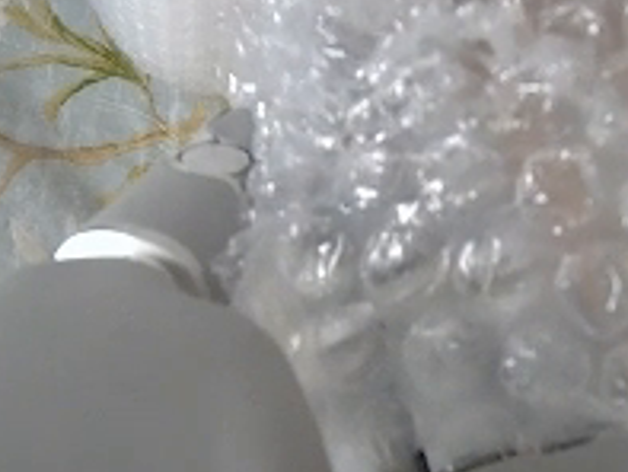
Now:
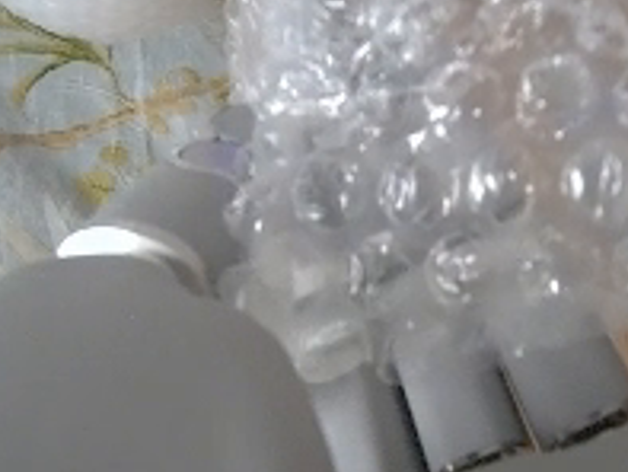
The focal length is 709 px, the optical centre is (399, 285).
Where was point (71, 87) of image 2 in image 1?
[106, 104]
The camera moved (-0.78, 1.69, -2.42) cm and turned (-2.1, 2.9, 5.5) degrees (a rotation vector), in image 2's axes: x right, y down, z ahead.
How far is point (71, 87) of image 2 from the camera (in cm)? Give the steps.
Same point in image 1: (106, 104)
Lens distortion: small, but non-square pixels can throw off triangulation
Depth ≈ 51.5 cm
